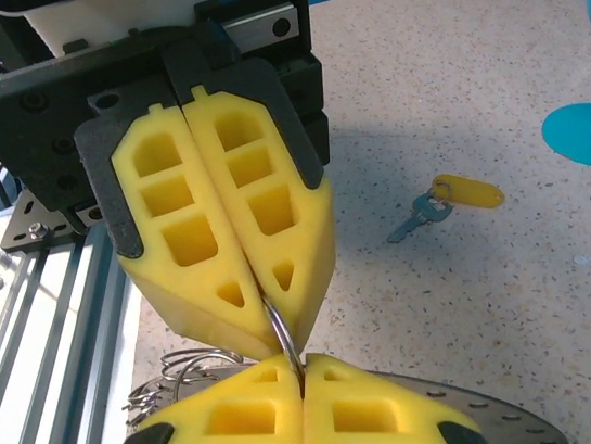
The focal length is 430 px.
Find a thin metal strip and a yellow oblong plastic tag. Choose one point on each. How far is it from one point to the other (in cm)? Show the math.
Thin metal strip: pixel (29, 431), depth ≈ 24.5 cm
Yellow oblong plastic tag: pixel (451, 188), depth ≈ 30.5 cm
Difference in the image plane ≈ 30.4 cm
Depth difference = 30.5 - 24.5 = 6.0 cm
Total distance = √(difference in the image plane² + depth difference²) = √(30.4² + 6.0²) = 31.0 cm
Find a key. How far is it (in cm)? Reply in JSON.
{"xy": [427, 212], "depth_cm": 29.8}
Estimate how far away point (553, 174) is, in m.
0.302
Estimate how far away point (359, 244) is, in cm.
29.1
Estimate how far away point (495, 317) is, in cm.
24.1
